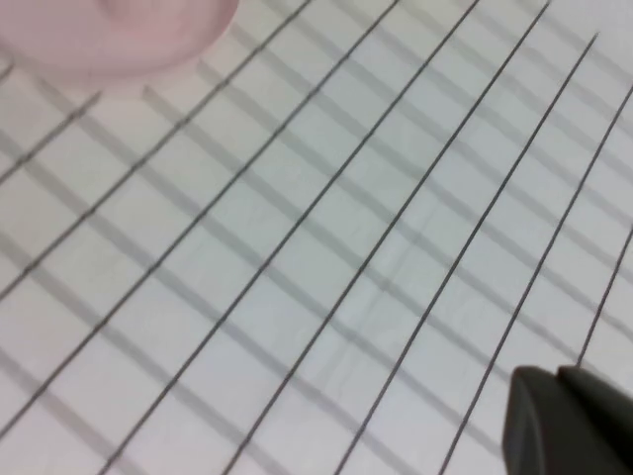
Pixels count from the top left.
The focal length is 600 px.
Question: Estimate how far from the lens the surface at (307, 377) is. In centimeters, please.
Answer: approx. 35.5 cm

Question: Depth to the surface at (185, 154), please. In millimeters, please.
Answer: approx. 394 mm

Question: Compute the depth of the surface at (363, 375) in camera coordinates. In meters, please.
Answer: approx. 0.364 m

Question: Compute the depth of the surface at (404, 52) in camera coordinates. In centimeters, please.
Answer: approx. 46.3 cm

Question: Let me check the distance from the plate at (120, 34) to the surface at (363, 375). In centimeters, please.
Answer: approx. 27.9 cm

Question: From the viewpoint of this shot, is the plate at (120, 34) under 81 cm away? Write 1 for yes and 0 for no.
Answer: 1

